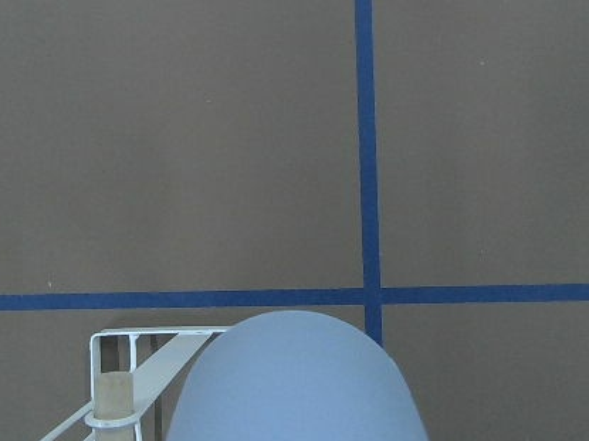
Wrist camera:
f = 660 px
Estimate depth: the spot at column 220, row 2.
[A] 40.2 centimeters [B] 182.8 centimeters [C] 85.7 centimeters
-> [A] 40.2 centimeters
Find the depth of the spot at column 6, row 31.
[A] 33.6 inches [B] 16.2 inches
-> [B] 16.2 inches
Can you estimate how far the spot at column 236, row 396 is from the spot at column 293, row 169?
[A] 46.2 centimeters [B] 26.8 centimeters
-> [B] 26.8 centimeters
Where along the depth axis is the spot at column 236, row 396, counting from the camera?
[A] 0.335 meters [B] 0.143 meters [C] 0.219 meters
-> [B] 0.143 meters
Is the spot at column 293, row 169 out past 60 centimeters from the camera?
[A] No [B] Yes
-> [A] No
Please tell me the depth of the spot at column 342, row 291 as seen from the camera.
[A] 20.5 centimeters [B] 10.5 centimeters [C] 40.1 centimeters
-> [C] 40.1 centimeters
